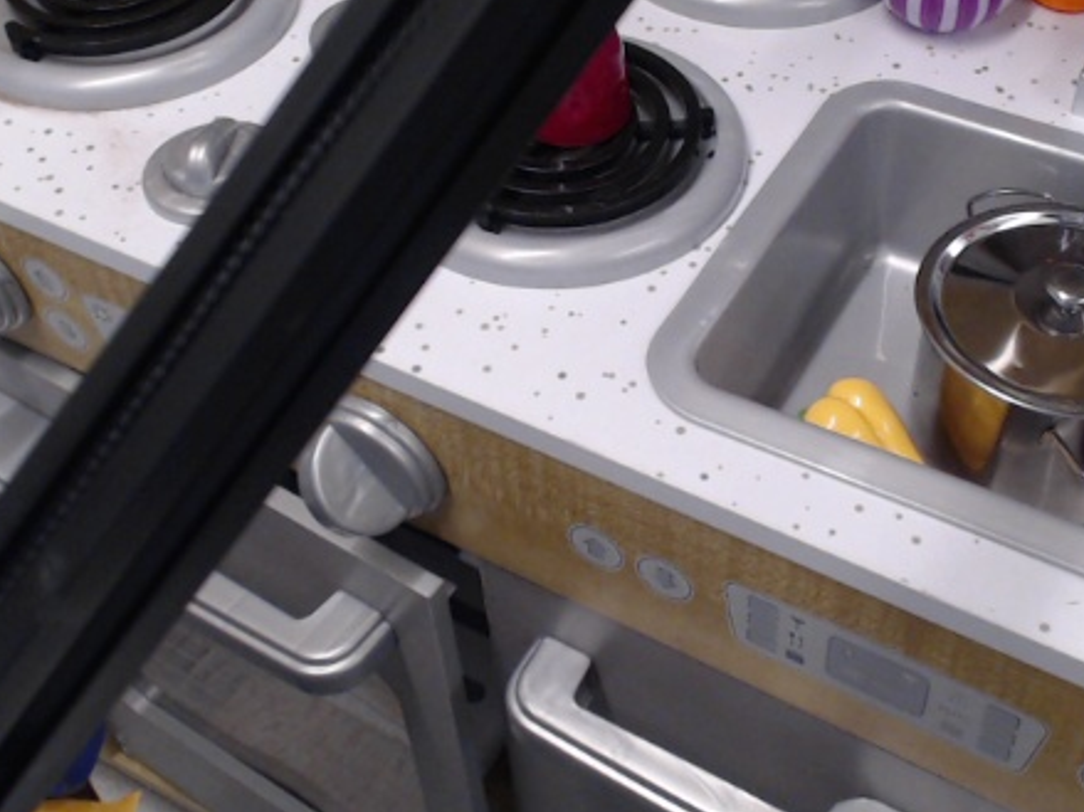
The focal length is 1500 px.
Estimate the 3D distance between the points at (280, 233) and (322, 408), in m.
0.025
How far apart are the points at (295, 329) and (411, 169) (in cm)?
2.4
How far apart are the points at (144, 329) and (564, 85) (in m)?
0.060
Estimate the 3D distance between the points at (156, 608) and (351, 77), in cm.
7.2
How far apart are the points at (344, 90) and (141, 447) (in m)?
0.049
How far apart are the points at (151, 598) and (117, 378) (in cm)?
2.8
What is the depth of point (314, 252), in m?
0.174
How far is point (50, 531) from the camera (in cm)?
18.3
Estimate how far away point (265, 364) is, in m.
0.179
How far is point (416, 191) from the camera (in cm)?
17.9
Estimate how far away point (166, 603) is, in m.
0.191
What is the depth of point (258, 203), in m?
0.180
